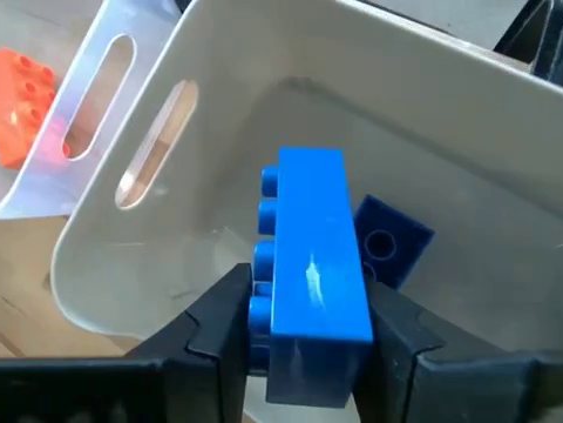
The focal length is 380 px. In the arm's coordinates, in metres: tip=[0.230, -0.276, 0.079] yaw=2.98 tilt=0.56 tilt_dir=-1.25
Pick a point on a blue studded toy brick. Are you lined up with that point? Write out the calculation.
Blue studded toy brick: pixel (312, 253)
Where the gripper would land: (295, 277)
Gap right in the image ≈ 0.009 m
Gap up in the image ≈ 0.007 m
Image right, in the arm's axes = (cos(yaw), sin(yaw)) = (cos(2.98), sin(2.98)) = (-0.987, 0.161)
Image up, in the arm's axes = (-sin(yaw), cos(yaw)) = (-0.161, -0.987)
Move = gap right × image right + gap up × image up = 0.009 × (-0.987, 0.161) + 0.007 × (-0.161, -0.987) = (-0.010, -0.005) m
New position = tip + move = (0.230, -0.276) + (-0.010, -0.005) = (0.220, -0.281) m
Distance to move = √((-0.010)² + (-0.005)²) = 0.011 m
Lined up (within 0.02 m)? 0.011 < 0.02, so yes
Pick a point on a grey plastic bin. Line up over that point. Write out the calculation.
Grey plastic bin: pixel (228, 162)
Where the gripper would land: (295, 277)
Gap right in the image ≈ -0.051 m
Gap up in the image ≈ 0.059 m
Image right, in the arm's axes = (cos(yaw), sin(yaw)) = (cos(2.98), sin(2.98)) = (-0.987, 0.161)
Image up, in the arm's axes = (-sin(yaw), cos(yaw)) = (-0.161, -0.987)
Move = gap right × image right + gap up × image up = -0.051 × (-0.987, 0.161) + 0.059 × (-0.161, -0.987) = (0.041, -0.066) m
New position = tip + move = (0.230, -0.276) + (0.041, -0.066) = (0.271, -0.342) m
Distance to move = √(0.041² + (-0.066)²) = 0.078 m
Lined up before moving (within 0.02 m)? 0.078 ≥ 0.02, so no
